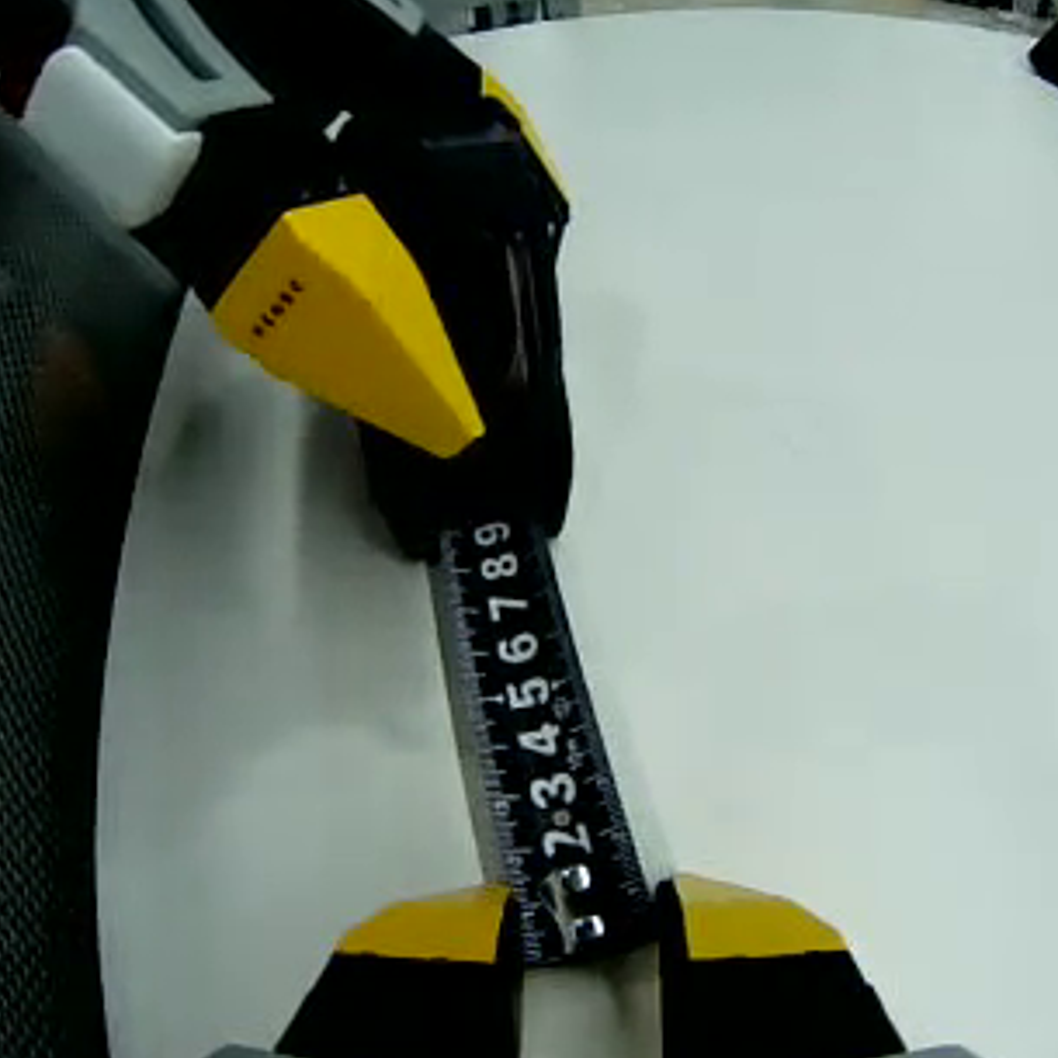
Set the gripper width for the black tape measure: how wide is it? Use m. Just the number.
0.024

